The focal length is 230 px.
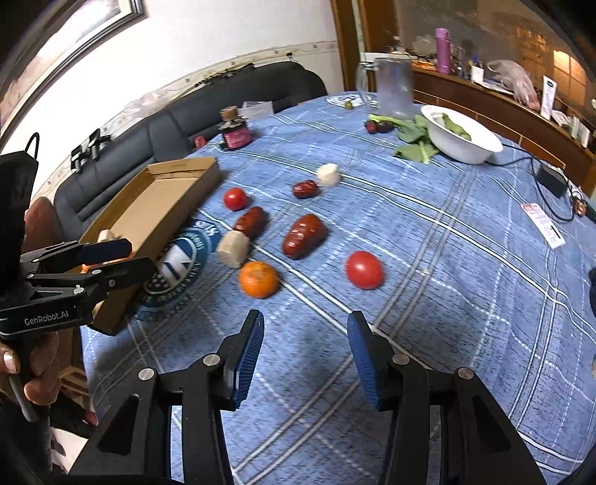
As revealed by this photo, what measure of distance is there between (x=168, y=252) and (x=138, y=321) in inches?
3.78

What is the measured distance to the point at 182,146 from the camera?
3.197 feet

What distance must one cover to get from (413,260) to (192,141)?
1.210 m

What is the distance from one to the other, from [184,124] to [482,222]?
1.286 metres

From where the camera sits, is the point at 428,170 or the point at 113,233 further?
the point at 113,233

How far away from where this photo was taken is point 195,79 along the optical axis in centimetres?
95.0

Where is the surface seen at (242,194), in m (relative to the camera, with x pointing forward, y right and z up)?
(0.272, -0.077, 0.078)

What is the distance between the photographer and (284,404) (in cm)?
13.9

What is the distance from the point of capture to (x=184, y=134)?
0.955m

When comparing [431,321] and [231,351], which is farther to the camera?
[431,321]

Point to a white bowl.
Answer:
(462, 137)

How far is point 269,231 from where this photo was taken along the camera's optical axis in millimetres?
251

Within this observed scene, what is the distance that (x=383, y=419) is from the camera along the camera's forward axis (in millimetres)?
120

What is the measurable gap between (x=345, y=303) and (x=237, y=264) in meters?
0.109

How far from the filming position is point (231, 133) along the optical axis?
0.392 meters

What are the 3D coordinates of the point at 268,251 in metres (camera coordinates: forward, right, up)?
(0.233, -0.036, 0.006)

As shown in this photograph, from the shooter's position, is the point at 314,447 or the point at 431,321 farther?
the point at 431,321

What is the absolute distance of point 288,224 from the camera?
25.3 centimetres

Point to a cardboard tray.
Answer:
(164, 208)
